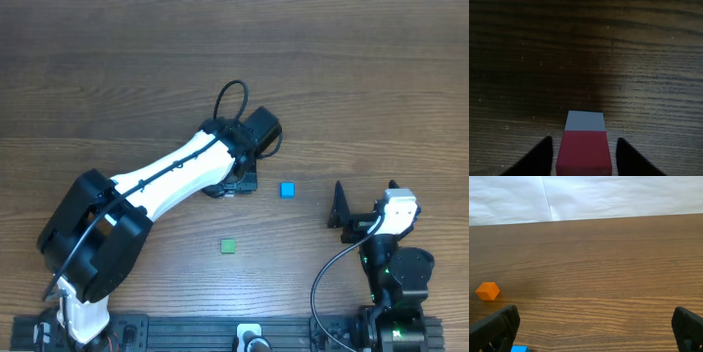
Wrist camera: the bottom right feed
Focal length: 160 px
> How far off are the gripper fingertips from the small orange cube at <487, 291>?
That's about 29.6 centimetres.
